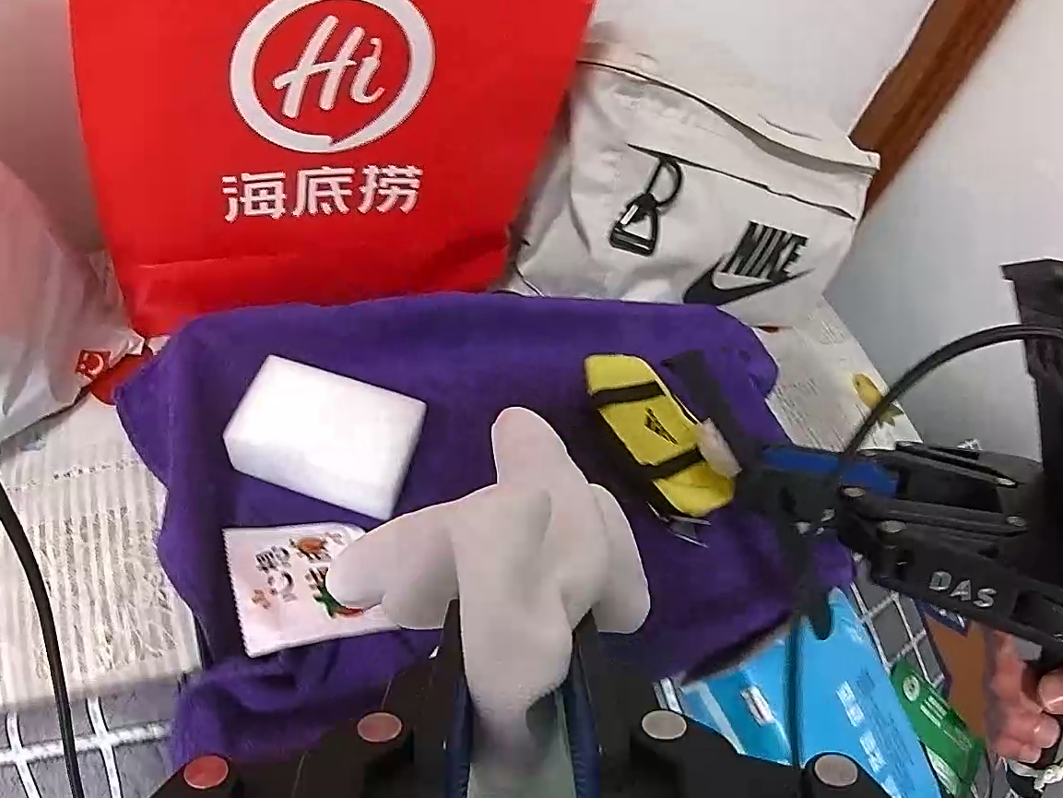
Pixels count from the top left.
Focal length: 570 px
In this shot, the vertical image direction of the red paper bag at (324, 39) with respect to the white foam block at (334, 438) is up.
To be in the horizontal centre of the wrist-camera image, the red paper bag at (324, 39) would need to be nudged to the right.
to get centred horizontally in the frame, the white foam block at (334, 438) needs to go right.
